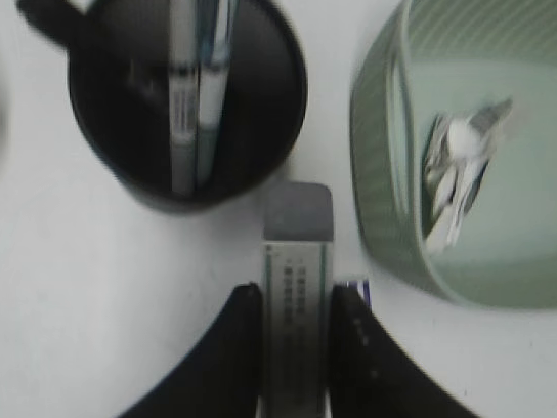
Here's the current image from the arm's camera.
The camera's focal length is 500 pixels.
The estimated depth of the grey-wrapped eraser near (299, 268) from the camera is 11 cm.
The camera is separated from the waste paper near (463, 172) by 31 cm.
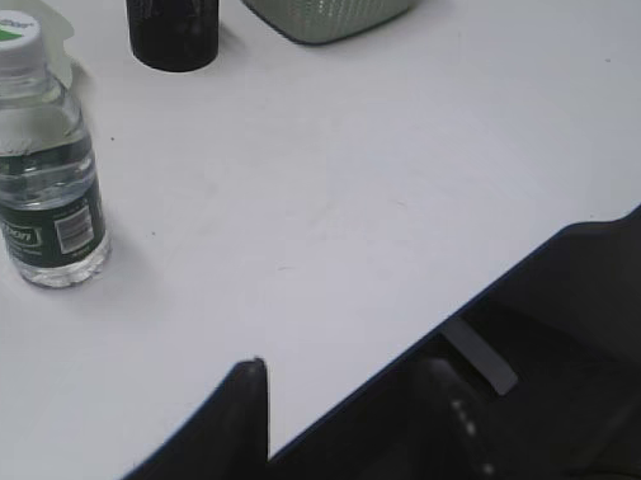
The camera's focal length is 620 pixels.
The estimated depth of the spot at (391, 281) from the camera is 44 cm.
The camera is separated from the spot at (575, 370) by 128 cm.
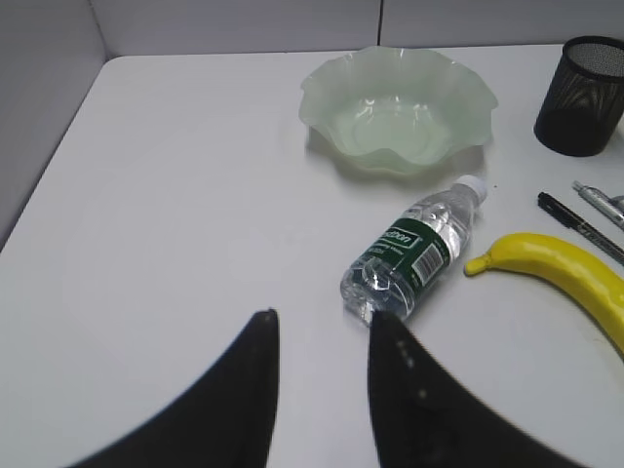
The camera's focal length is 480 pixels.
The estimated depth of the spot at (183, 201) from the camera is 50 cm.
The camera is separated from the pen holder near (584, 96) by 49 cm.
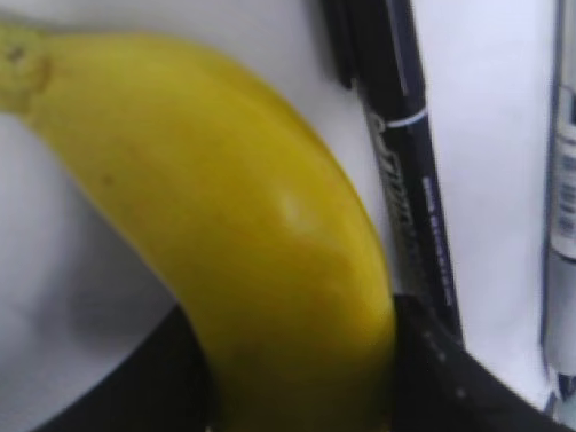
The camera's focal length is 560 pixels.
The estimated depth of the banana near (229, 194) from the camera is 8 cm.
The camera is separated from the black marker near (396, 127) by 10 cm.
